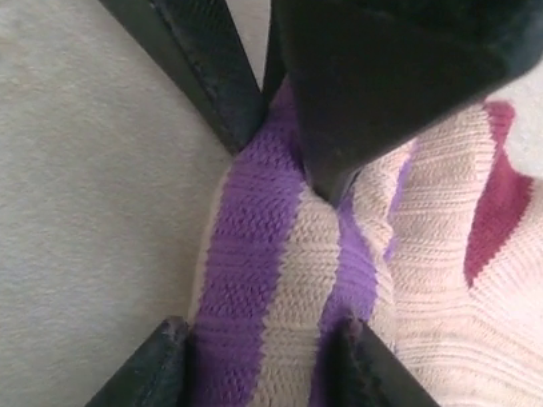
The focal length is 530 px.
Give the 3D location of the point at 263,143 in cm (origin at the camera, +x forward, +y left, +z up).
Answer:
(9.3, 0.1, 1.1)

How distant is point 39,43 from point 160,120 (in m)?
0.028

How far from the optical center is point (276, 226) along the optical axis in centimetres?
8.5

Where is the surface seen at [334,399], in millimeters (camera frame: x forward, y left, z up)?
(81, -9, -29)

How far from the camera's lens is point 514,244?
0.137m

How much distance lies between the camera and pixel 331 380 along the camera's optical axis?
0.083 metres

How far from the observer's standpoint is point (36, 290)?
0.093 m

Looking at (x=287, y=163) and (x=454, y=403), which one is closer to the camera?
(x=287, y=163)

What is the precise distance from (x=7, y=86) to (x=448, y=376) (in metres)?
0.115

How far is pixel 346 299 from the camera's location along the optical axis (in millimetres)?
87

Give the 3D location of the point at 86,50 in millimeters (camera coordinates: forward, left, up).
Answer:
(105, 38, 32)

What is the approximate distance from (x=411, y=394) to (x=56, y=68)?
86mm

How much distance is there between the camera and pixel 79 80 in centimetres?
10.4

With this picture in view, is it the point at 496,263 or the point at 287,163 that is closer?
the point at 287,163

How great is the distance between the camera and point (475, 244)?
0.133 m

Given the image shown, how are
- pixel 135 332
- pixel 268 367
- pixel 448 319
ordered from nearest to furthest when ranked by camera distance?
pixel 268 367 < pixel 135 332 < pixel 448 319

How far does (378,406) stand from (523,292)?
0.094 metres

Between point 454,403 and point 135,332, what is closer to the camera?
point 135,332

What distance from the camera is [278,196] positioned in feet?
0.285

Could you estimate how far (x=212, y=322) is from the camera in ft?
0.274

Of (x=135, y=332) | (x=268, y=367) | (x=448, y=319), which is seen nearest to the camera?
(x=268, y=367)

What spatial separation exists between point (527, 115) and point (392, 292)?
0.371 feet
